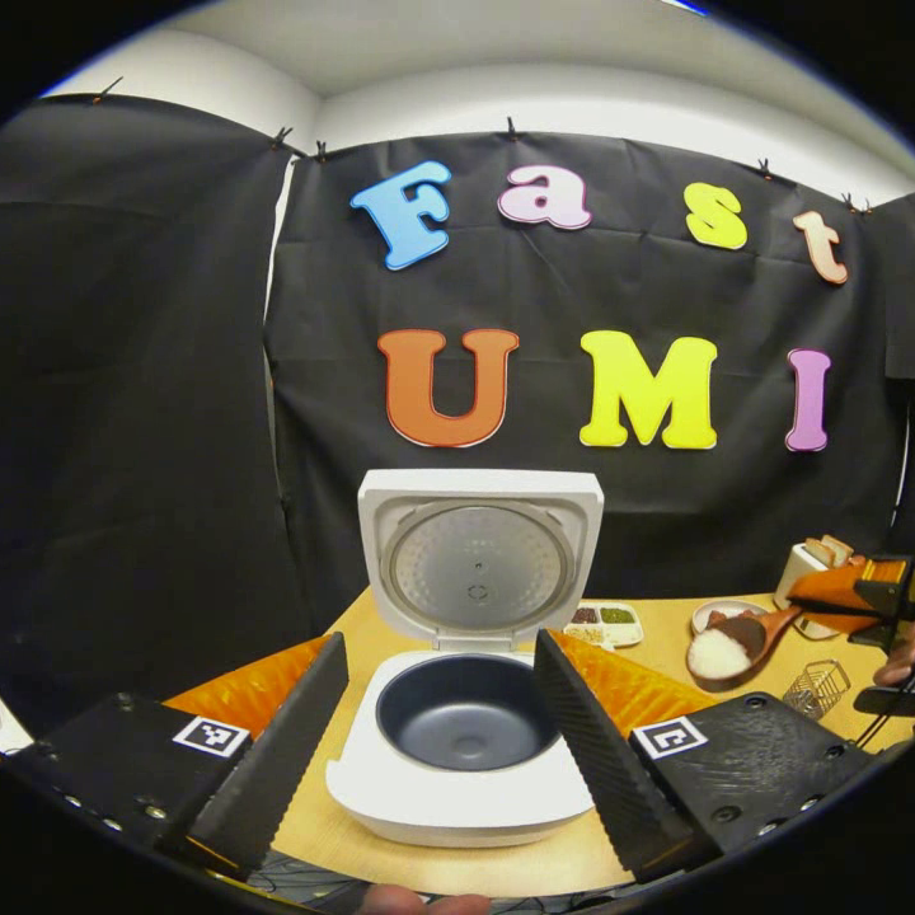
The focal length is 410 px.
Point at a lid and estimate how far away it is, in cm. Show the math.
Position in the image: (478, 535)
Edge pixels: (366, 560), (589, 560)
Size in pixels = 589 - 366 = 223 px
Real size ≈ 21.5 cm
Depth = focal length · real size / size in pixels = 410 · 21.5 / 223 = 39.5 cm
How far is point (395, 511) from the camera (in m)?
0.359
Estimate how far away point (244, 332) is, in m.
0.777
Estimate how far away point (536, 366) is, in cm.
82.8
